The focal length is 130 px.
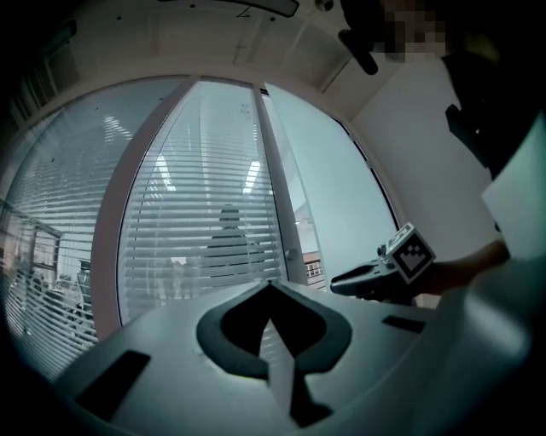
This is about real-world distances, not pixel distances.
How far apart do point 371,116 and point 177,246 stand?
73.02 inches

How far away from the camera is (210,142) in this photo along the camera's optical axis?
38.5cm

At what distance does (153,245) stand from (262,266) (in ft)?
0.851

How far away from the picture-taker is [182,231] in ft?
0.871

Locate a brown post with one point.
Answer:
(107, 255)

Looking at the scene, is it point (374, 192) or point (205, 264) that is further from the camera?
point (374, 192)

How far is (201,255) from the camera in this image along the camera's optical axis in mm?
263

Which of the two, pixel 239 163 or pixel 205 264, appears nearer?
pixel 205 264

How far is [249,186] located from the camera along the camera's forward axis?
374 millimetres

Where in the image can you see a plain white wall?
(409, 154)

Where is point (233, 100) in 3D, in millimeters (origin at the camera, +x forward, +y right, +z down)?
(539, -204, -627)

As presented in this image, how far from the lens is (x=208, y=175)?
0.340 meters

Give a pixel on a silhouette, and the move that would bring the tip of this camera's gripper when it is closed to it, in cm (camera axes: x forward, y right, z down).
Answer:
(229, 243), offset (18.7, -10.9, 0.9)

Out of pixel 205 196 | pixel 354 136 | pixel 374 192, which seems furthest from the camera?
pixel 354 136

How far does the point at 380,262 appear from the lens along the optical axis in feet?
0.732

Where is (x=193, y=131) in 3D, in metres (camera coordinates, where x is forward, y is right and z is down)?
(0.376, -0.284, -0.312)

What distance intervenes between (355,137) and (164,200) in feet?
4.753

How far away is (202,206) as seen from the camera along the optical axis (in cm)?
30.4

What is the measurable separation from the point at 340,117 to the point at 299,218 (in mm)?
1470

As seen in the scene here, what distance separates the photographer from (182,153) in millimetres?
332
